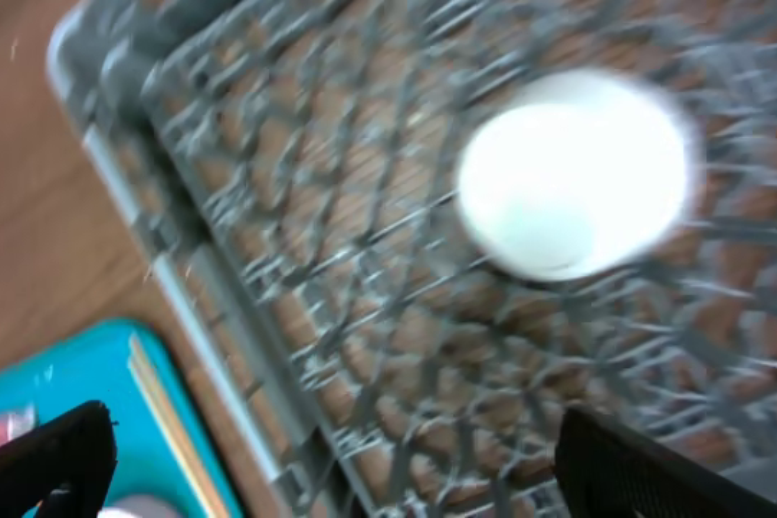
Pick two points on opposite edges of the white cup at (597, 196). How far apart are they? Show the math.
Real size ≈ 10.4 cm
Endpoints: (511, 100), (645, 249)
Size in the image = √((645 - 511)² + (249 - 100)²) = 200 px
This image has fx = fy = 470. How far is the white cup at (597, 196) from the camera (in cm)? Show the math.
Distance = focal length · real size / size in the image = 470 · 10.4 / 200 = 24.4 cm
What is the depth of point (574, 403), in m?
0.34
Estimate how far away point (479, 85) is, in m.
0.33
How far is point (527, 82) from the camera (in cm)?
32.5
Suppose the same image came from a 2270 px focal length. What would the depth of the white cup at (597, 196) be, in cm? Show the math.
Distance = focal length · real size / size in the image = 2270 · 10.4 / 200 = 118.0 cm
